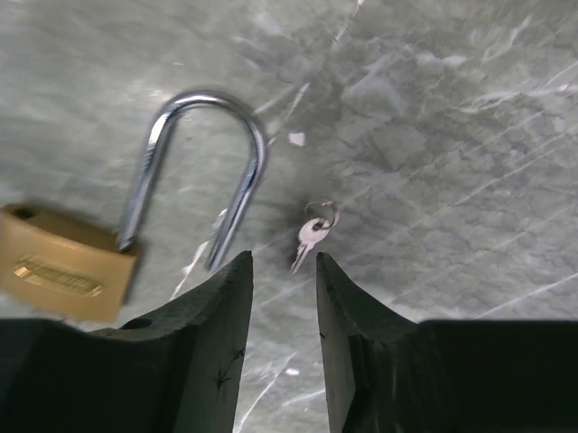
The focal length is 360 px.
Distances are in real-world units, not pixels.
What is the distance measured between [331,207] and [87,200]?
109mm

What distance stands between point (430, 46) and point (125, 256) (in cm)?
15.1

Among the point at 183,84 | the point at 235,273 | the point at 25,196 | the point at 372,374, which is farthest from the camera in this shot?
the point at 25,196

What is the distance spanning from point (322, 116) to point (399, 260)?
8.1cm

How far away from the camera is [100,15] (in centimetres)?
12.3

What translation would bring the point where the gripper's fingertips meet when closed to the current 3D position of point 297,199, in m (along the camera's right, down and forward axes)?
(0.006, -0.025, 0.009)

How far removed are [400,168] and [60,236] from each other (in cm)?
14.7

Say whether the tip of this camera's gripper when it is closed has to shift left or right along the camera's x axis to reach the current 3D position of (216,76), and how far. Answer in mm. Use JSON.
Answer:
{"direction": "left", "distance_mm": 24}

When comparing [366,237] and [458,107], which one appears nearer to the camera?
[458,107]

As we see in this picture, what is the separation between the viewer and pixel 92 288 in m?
0.16

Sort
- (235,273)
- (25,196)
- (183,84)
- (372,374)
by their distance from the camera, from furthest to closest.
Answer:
(25,196) > (183,84) > (235,273) > (372,374)

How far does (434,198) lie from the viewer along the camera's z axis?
0.16 m

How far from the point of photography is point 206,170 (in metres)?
0.15

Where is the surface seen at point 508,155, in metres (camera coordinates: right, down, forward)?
(0.091, -0.025, 0.150)

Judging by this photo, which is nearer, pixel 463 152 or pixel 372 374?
pixel 372 374

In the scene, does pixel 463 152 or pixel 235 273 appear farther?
pixel 463 152

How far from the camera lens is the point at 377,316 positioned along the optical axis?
0.267 feet

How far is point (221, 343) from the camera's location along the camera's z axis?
0.300 ft

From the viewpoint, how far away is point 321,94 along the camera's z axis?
0.14m

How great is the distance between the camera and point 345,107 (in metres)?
0.14

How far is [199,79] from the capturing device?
13.4 centimetres

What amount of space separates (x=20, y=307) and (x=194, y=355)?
0.569 ft

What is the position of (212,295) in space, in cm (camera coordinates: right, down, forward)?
(-2.2, 2.2, 9.6)

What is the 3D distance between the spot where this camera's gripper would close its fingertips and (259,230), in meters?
0.02

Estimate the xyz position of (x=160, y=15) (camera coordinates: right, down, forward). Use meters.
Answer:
(-0.047, -0.070, 0.123)

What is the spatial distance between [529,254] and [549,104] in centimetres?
7.4

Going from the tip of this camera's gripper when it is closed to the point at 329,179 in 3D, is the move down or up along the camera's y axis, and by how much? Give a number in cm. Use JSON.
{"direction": "up", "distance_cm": 3.3}
